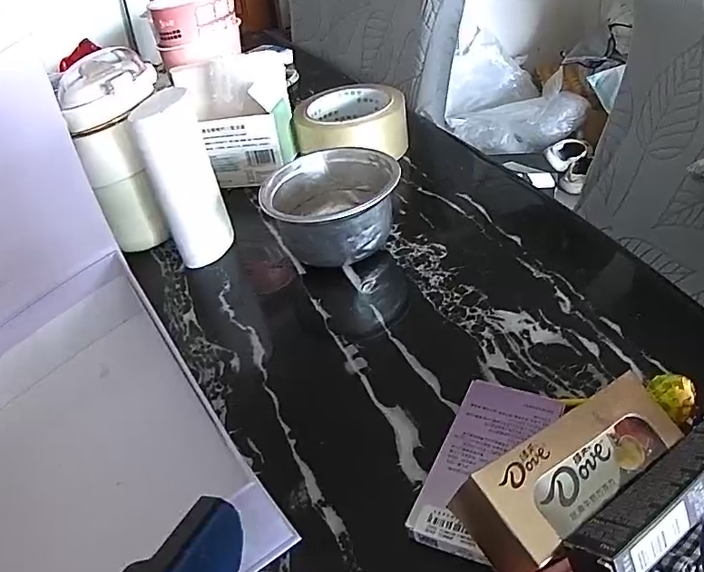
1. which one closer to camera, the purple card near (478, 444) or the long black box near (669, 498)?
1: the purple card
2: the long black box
2
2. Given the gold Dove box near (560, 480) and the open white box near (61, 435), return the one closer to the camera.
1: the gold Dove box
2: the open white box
1
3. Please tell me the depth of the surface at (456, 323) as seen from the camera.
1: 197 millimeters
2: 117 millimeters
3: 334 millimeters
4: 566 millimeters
3
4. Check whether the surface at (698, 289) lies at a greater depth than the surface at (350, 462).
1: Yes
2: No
1
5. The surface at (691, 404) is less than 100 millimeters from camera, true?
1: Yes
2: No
2
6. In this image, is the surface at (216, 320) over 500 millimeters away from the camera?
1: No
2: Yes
1
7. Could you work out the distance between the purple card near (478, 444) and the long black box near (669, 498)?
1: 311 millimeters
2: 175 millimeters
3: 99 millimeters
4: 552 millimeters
3
